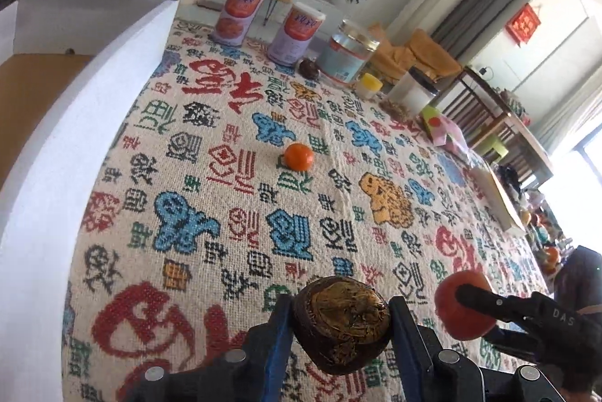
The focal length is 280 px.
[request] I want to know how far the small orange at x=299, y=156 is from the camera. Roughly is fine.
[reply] 295 millimeters
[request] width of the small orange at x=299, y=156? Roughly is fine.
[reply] 34 millimeters
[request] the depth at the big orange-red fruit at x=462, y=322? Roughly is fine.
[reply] 212 millimeters
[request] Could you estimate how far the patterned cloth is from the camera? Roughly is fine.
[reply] 210 millimeters
